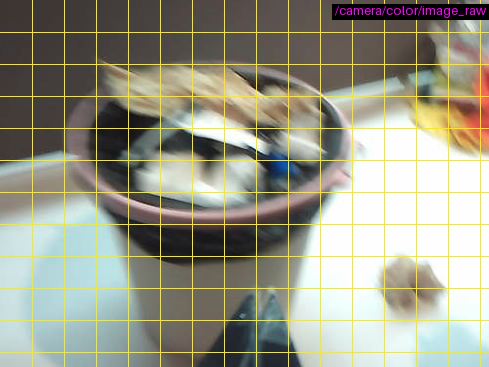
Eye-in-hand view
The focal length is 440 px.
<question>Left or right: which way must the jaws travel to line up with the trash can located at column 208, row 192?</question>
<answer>left</answer>
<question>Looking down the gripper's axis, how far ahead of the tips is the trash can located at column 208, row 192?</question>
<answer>~24.7 centimetres</answer>
